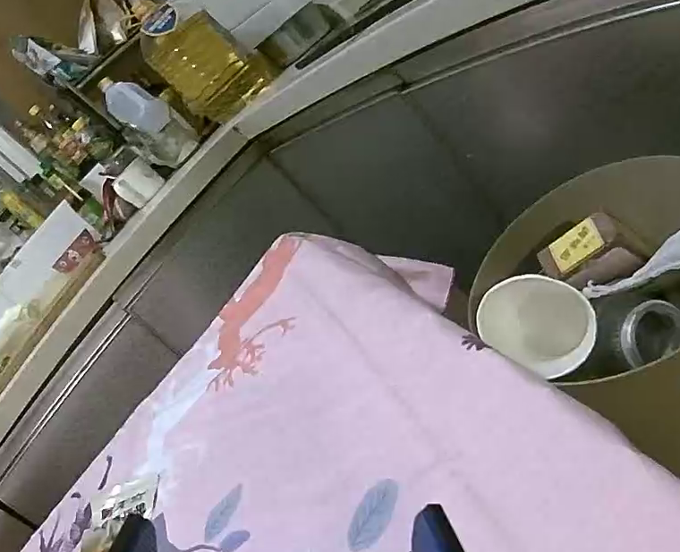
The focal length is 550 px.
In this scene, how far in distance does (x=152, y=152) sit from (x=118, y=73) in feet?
0.92

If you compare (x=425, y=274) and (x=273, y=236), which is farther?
(x=273, y=236)

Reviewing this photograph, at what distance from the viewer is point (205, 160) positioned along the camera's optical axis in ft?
2.98

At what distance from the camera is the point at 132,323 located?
84.1 cm

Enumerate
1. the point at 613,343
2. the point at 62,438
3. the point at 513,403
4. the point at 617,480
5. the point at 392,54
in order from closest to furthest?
the point at 617,480 < the point at 513,403 < the point at 613,343 < the point at 392,54 < the point at 62,438

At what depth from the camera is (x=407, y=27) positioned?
21.69 inches

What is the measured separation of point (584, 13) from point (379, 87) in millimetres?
308

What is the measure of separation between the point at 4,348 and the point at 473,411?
3.453 ft

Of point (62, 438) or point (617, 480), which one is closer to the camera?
point (617, 480)

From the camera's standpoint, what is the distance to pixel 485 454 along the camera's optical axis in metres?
0.24

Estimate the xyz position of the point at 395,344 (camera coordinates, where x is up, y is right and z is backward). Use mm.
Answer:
(-43, 35, -345)

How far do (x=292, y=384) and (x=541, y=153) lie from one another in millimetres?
386

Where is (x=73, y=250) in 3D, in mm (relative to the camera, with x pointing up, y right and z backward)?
(76, -595, -1140)

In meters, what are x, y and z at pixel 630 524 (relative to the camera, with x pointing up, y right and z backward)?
(-0.086, 0.112, -0.169)

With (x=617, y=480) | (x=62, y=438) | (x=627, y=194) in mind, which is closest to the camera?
(x=617, y=480)

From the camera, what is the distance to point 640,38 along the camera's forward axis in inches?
15.35

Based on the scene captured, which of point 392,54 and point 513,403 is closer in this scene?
point 513,403

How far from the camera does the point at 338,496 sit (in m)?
0.29

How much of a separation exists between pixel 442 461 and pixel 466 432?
1.9 cm

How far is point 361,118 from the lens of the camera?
2.443 feet

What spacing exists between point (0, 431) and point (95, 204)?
672 millimetres

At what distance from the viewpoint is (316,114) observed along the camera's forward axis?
31.64 inches

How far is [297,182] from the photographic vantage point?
99.3 cm
